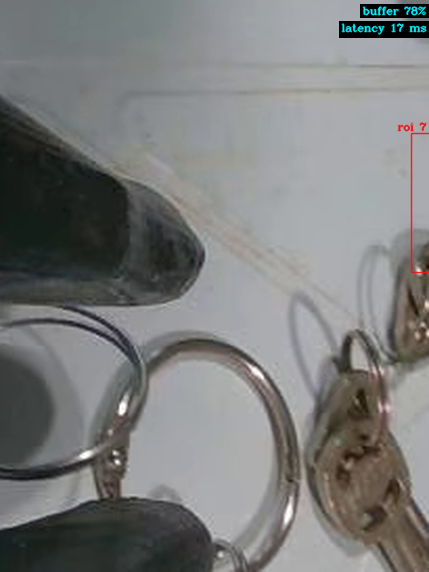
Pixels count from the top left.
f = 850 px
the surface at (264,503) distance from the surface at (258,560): 1 cm
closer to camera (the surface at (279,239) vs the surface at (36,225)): the surface at (36,225)
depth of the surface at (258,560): 15 cm
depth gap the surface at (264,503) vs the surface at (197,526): 5 cm
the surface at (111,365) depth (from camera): 14 cm
